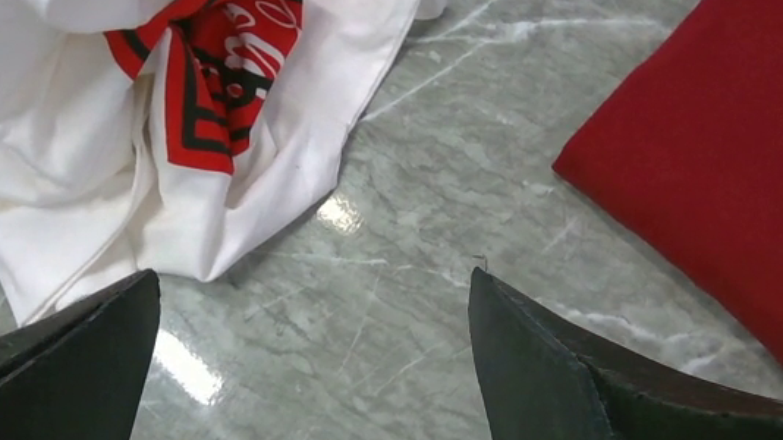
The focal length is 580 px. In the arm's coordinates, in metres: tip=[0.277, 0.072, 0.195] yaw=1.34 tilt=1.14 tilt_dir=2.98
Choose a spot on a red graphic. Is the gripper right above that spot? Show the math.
Red graphic: at (236, 21)
Going straight down, the gripper lands at: (369, 332)
Offset right in the image ≈ -0.076 m
Offset up in the image ≈ 0.183 m
Image right, in the arm's axes = (cos(yaw), sin(yaw)) = (cos(1.34), sin(1.34)) = (0.229, 0.973)
Image up, in the arm's axes = (-sin(yaw), cos(yaw)) = (-0.973, 0.229)
Move = offset right × image right + offset up × image up = -0.076 × (0.229, 0.973) + 0.183 × (-0.973, 0.229) = (-0.195, -0.032) m
New position = tip + move = (0.277, 0.072) + (-0.195, -0.032) = (0.082, 0.040) m
Length of the move = √((-0.195)² + (-0.032)²) = 0.198 m
Lined up (within 0.02 m)? 0.198 ≥ 0.02, so no
